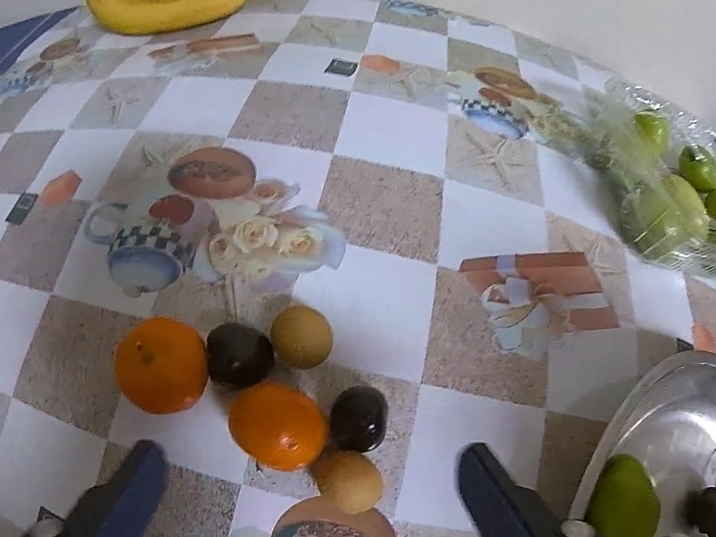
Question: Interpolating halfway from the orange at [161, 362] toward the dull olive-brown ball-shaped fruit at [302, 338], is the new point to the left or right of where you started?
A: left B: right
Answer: B

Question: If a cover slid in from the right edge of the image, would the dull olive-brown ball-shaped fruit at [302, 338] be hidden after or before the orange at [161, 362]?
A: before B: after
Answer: A

